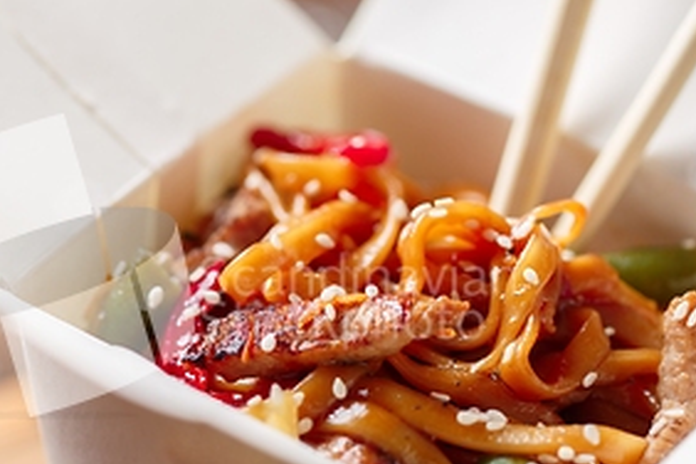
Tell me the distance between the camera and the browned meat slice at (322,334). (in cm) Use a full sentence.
The distance between the lens and the browned meat slice at (322,334) is 23.5 cm.

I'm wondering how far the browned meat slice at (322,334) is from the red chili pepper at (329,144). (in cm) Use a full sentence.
The Euclidean distance from the red chili pepper at (329,144) to the browned meat slice at (322,334) measures 6.6 cm.

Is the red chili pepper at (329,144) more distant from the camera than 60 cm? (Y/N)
N

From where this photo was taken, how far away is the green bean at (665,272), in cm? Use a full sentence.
The z-distance from the camera to the green bean at (665,272) is 27.4 cm.

